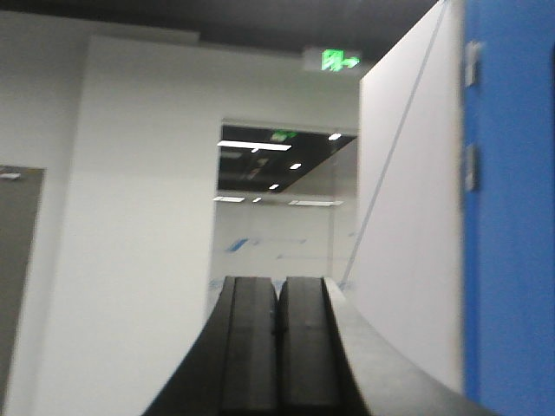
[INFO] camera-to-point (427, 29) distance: 1.36 m
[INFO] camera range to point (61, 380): 3.25 m
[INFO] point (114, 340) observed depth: 3.38 m
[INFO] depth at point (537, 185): 0.85 m
